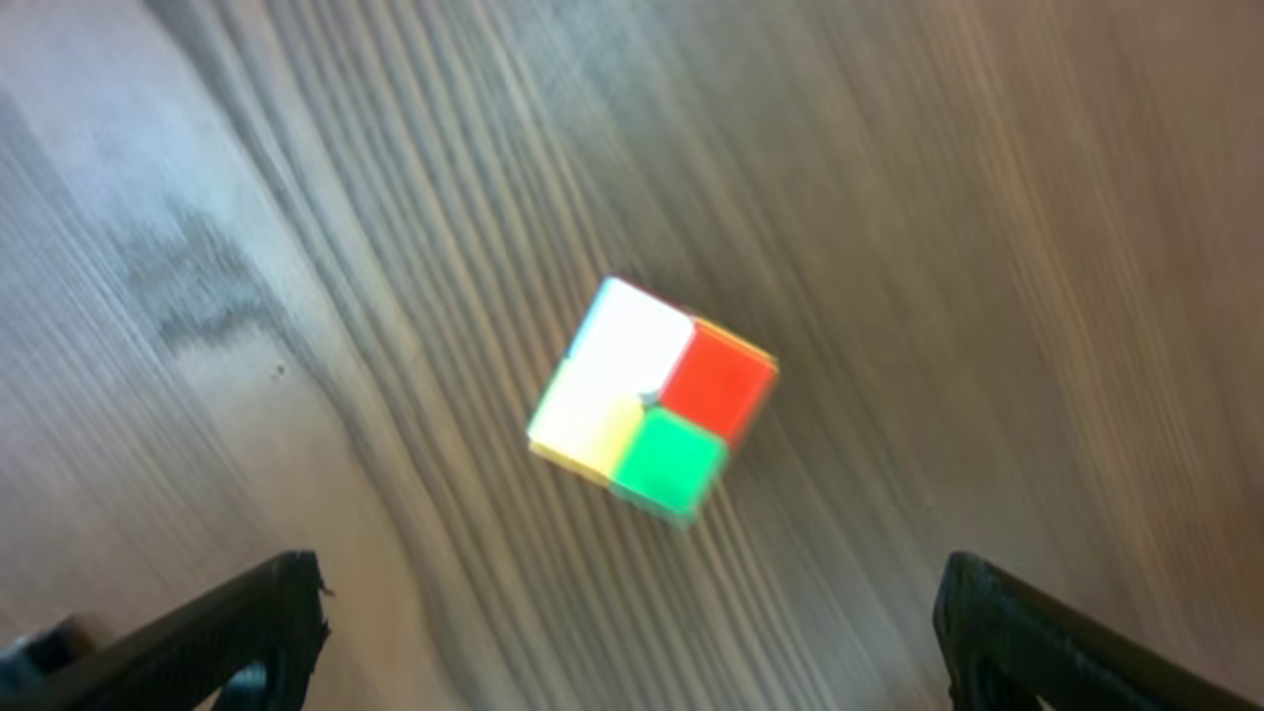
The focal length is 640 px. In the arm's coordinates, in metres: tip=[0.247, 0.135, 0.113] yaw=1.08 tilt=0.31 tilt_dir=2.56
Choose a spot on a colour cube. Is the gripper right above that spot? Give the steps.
Colour cube: pixel (656, 394)
Where the gripper would land: (621, 442)
Error right in the image ≈ 0.009 m
Error up in the image ≈ 0.013 m
Image right, in the arm's axes = (cos(yaw), sin(yaw)) = (cos(1.08), sin(1.08)) = (0.471, 0.882)
Image up, in the arm's axes = (-sin(yaw), cos(yaw)) = (-0.882, 0.471)
Move = error right · image right + error up · image up = 0.009 · (0.471, 0.882) + 0.013 · (-0.882, 0.471) = (-0.007, 0.014) m
New position = tip + move = (0.247, 0.135) + (-0.007, 0.014) = (0.240, 0.149) m
Distance to move = √((-0.007)² + 0.014²) = 0.016 m
Lined up (within 0.02 m)? 0.016 < 0.02, so yes
